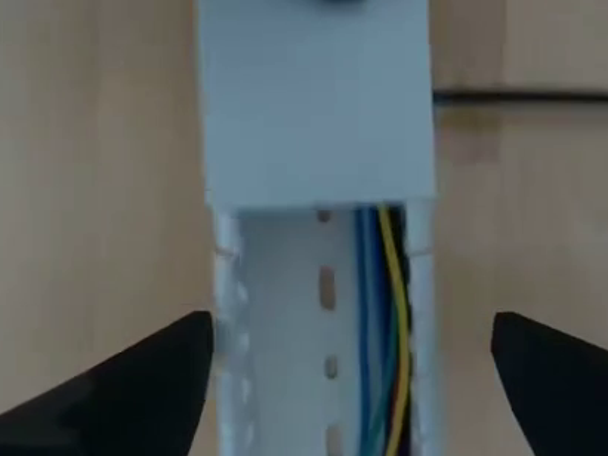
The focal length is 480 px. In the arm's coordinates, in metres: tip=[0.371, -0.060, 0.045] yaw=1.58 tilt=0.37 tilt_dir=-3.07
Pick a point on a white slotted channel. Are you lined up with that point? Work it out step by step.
White slotted channel: at (293, 329)
Where the gripper would land: (353, 313)
Offset right in the picture ≈ -0.017 m
Offset up in the picture ≈ -0.005 m
Picture right, in the arm's axes = (cos(yaw), sin(yaw)) = (cos(1.58), sin(1.58)) = (-0.009, 1.000)
Picture up, in the arm's axes = (-sin(yaw), cos(yaw)) = (-1.000, -0.009)
Move = offset right · picture right + offset up · picture up = -0.017 · (-0.009, 1.000) + (-0.005) · (-1.000, -0.009) = (0.005, -0.017) m
New position = tip + move = (0.371, -0.060) + (0.005, -0.017) = (0.376, -0.077) m
Distance to move = √(0.005² + (-0.017)²) = 0.018 m
Lined up (within 0.02 m)? 0.018 < 0.02, so yes
